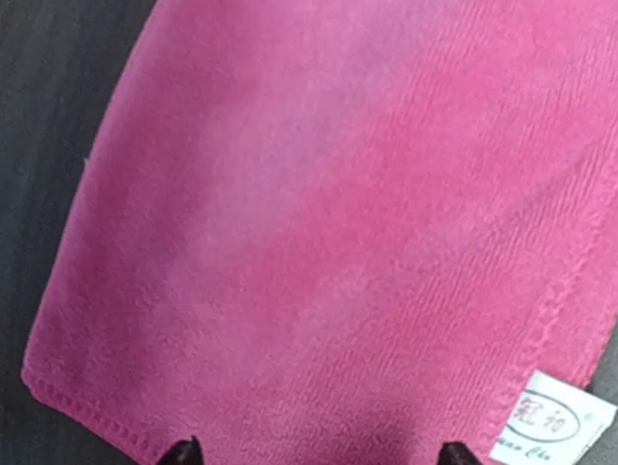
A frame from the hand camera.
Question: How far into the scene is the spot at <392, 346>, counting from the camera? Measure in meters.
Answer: Close to 0.118 m.

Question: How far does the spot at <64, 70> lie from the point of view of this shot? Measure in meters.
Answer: 0.172 m or so.

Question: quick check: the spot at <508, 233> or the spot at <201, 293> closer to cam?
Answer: the spot at <508, 233>

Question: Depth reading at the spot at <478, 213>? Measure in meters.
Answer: 0.111 m, roughly.

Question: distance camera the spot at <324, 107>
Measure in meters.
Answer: The spot at <324, 107> sits about 0.123 m away.

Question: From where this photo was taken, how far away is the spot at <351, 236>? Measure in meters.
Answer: Close to 0.121 m.

